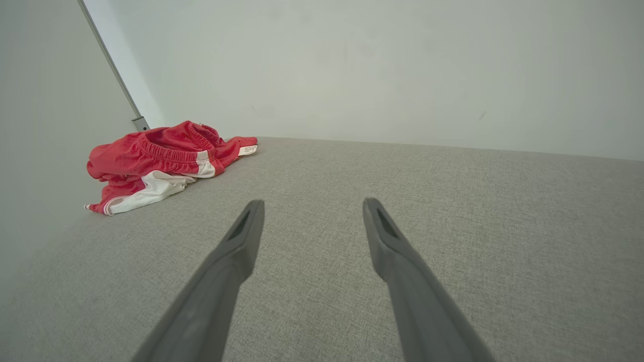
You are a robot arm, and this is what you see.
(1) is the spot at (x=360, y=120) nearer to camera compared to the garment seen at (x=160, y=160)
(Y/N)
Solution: N.
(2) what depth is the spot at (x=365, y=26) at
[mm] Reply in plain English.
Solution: The spot at (x=365, y=26) lies at roughly 471 mm from the camera.
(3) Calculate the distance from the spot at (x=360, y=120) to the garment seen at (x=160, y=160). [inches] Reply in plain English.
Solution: Straight-line distance, the spot at (x=360, y=120) to the garment seen at (x=160, y=160): 16.4 in.
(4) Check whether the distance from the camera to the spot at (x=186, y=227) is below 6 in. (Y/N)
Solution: N.
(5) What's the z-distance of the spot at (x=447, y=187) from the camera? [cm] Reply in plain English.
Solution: Along the camera's viewing axis, the spot at (x=447, y=187) is 25.7 cm out.
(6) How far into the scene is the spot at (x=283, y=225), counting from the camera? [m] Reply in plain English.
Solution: Seen from the camera, the spot at (x=283, y=225) lies at a depth of 0.253 m.
